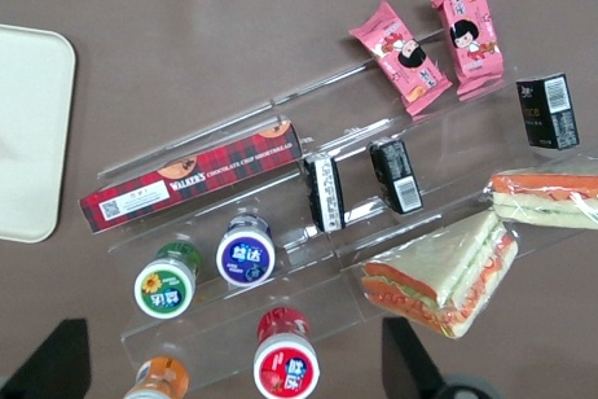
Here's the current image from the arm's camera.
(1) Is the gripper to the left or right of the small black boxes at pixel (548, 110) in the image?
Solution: left
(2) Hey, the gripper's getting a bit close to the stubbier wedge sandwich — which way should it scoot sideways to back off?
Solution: left
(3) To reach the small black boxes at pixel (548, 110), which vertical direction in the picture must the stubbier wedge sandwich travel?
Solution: up
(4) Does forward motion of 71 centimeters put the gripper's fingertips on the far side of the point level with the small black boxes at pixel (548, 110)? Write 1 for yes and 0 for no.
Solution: 1
